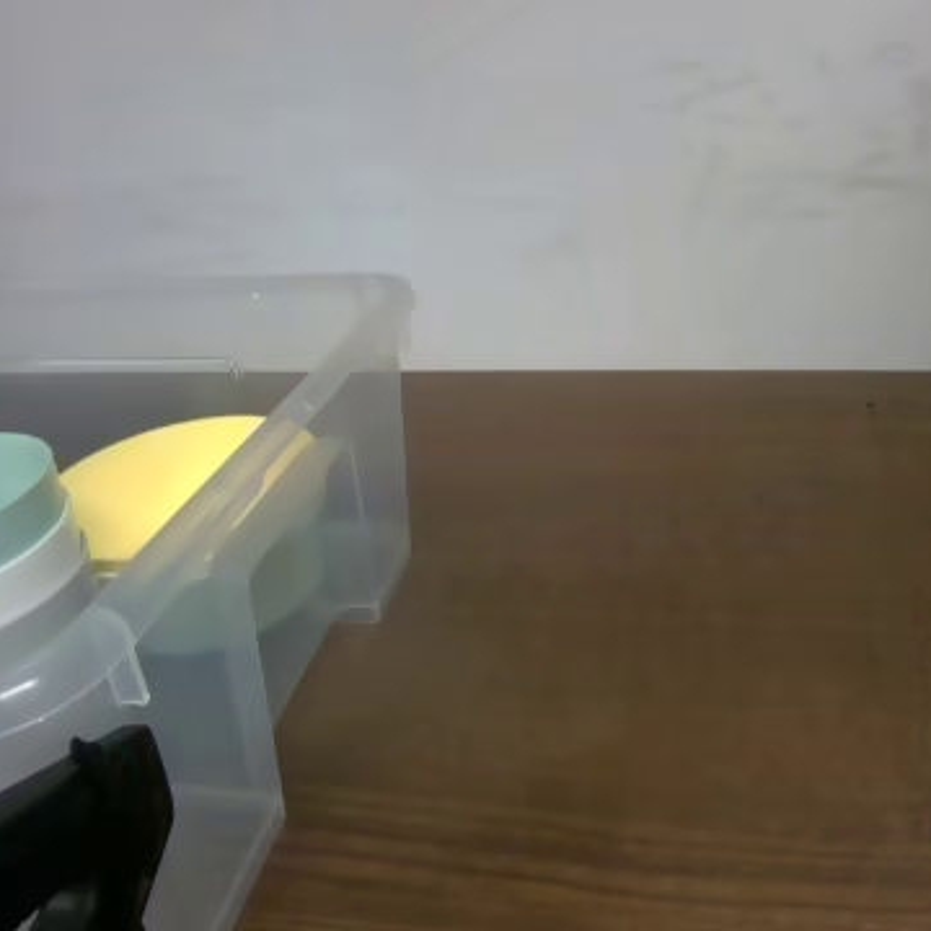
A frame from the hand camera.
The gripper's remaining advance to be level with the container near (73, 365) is 332 mm.
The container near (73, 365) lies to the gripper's left.
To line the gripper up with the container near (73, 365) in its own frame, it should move 254 mm to the left and 60 mm down.
